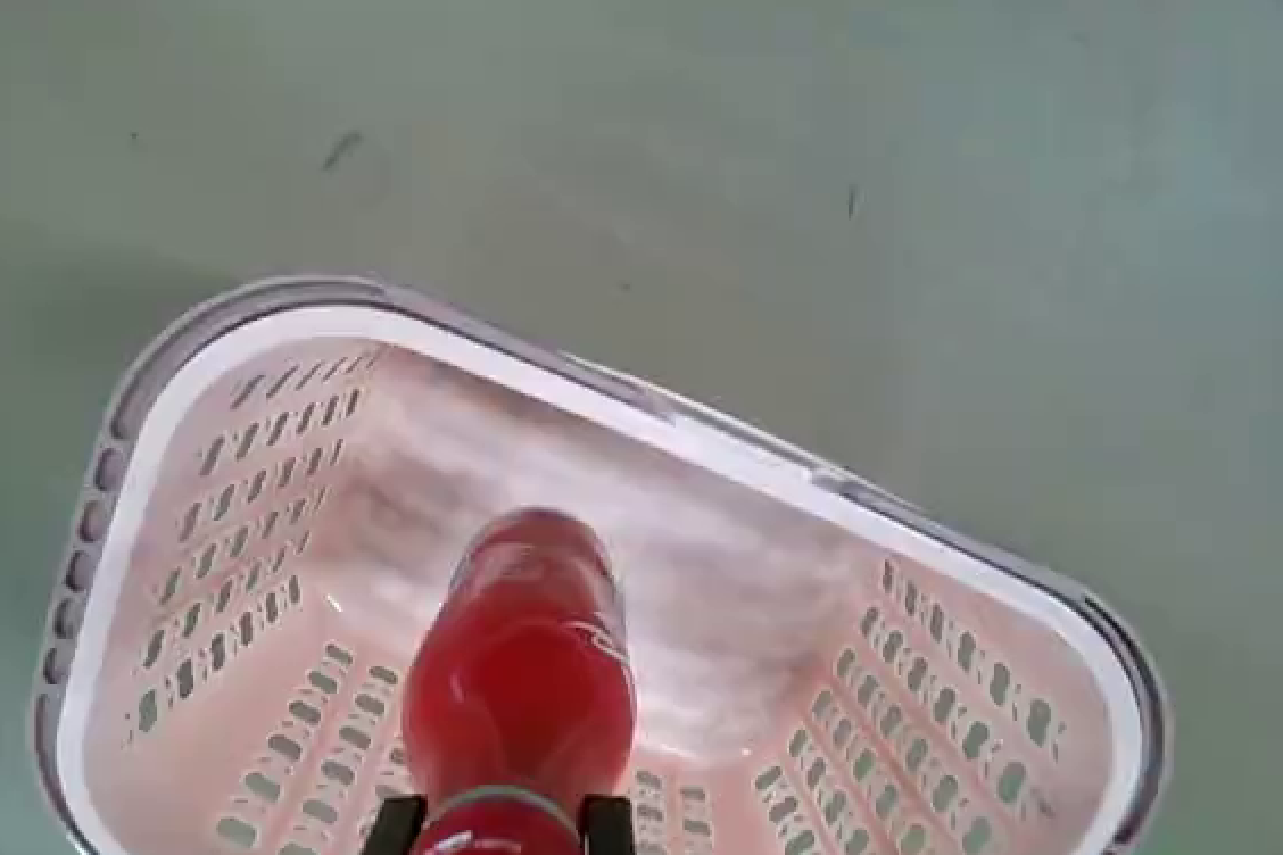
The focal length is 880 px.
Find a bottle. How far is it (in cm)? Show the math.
Location: (522, 681)
Edges: (407, 768), (623, 770)
Span in the image = √((623 - 407)² + (770 - 768)²) = 216 px
Actual span ≈ 4.2 cm
Depth = focal length · actual span / span in the image = 880 · 4.2 / 216 = 17.1 cm
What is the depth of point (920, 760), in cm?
29.3
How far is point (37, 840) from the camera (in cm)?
48.9
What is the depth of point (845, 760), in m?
0.34
